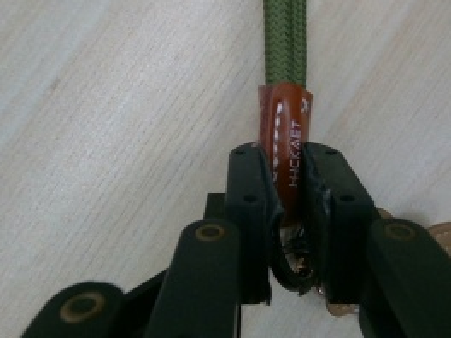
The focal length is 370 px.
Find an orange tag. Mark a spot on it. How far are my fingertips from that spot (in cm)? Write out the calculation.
Where the fingertips would meet: pixel (284, 171), depth ≈ 11.4 cm
Orange tag: pixel (286, 99), depth ≈ 9.5 cm
Ahead = object depth − fingertip depth = 9.5 − 11.4 = -1.9 cm
Right of the fingertips ≈ -0.1 cm
Down from the fingertips ≈ -2.0 cm
Total distance = √(ahead² + right² + down²) = √((-1.9)² + (-0.1)² + (-2.0)²) = 2.8 cm
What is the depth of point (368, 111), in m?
0.12
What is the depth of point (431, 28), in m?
0.13
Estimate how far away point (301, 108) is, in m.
0.10
